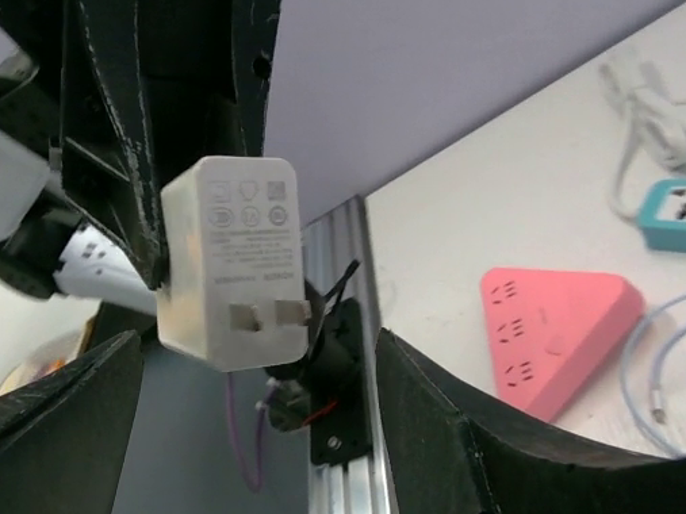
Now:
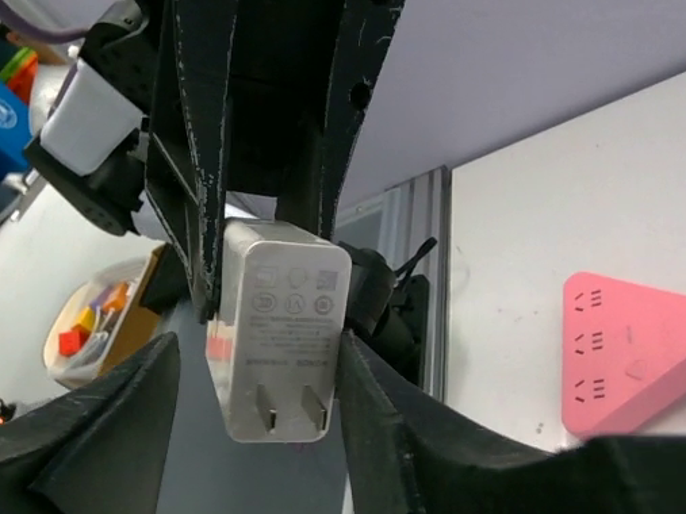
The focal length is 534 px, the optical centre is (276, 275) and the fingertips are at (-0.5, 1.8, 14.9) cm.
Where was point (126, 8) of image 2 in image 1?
[16, 62]
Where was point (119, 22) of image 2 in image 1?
[11, 75]
